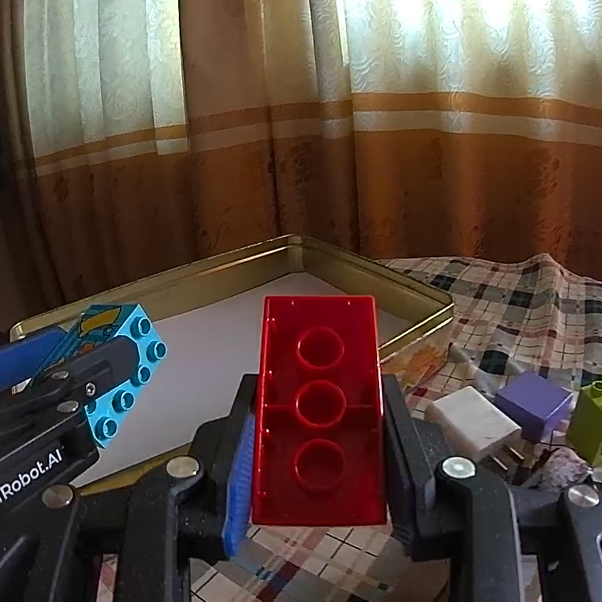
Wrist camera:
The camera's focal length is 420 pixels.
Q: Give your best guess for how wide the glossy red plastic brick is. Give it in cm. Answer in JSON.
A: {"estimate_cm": 3.1}
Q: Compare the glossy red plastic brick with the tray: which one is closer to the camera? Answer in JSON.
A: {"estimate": "glossy red plastic brick"}
